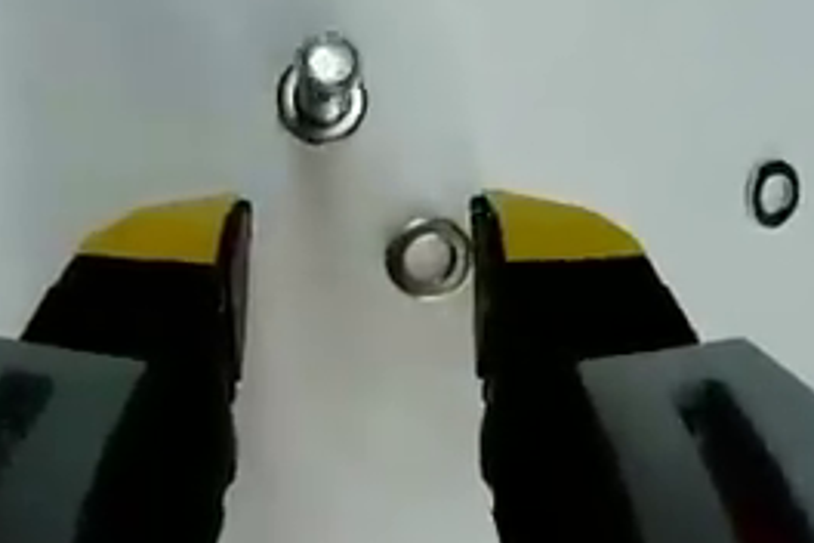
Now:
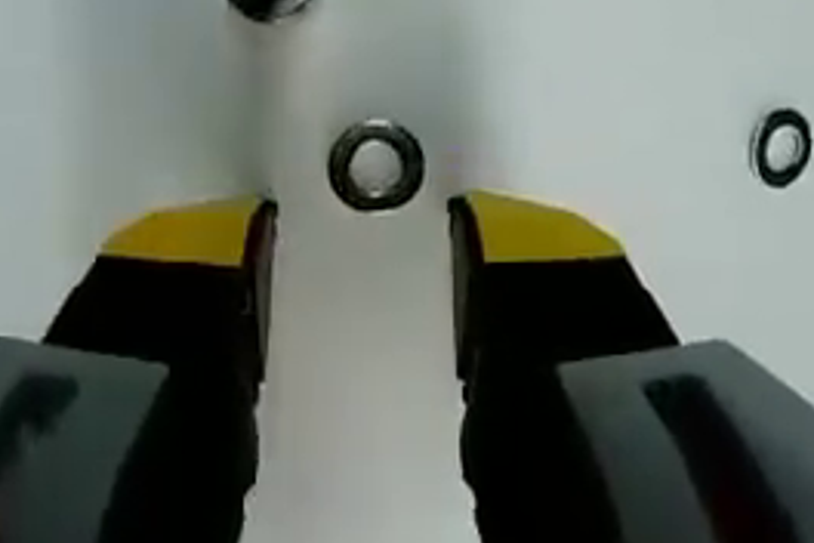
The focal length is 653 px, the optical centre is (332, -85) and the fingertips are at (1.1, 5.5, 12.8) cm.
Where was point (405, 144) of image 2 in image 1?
[450, 234]
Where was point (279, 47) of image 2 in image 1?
[330, 165]
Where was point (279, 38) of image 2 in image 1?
[330, 157]
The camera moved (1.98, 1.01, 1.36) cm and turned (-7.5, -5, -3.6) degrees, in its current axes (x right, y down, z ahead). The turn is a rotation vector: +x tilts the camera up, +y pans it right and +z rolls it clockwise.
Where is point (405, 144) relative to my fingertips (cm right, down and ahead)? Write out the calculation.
Same point in image 1: (450, 234)
Lens distortion: too large to triangulate
Depth by eye: about 12.7 cm
Right of the camera: about 1.5 cm
Down from the camera: about 4.7 cm
Offset = (right, down, depth) - fingertips = (1.5, 4.7, 12.7) - (1.1, 5.5, 12.8) = (0.4, -0.8, -0.1) cm
Would closing now pinch that exact spot? yes
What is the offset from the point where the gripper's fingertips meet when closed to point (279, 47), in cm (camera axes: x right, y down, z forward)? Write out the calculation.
Same point in image 1: (330, 165)
Lens distortion: small
Without the rotation = (330, 165) rotated by (7.5, 5, 3.6) degrees = (374, 73)
Disparity in x = 374 - 279 = 95 px
Pixels from centre = 374 - 332 = 42 px
Depth = (focal length * move right - pixels from centre * move ahead) / disparity = (653 * 1.98 - 42 * 1.36) / 95 = (1292.94 - 57.12) / 95 = 1235.82 / 95 = 13.0 cm
Right of the camera = (x - centre x) * depth / focal length = (279 - 332) * 13.0 / 653 = -1.1 cm
Down from the camera = (y - centre y) * depth / focal length = (47 - (-85)) * 13.0 / 653 = 2.6 cm
Offset = (right, down, depth) - fingertips = (-1.1, 2.6, 13.0) - (1.1, 5.5, 12.8) = (-2.2, -2.9, 0.2) cm
Would closing now pinch that exact spot? no
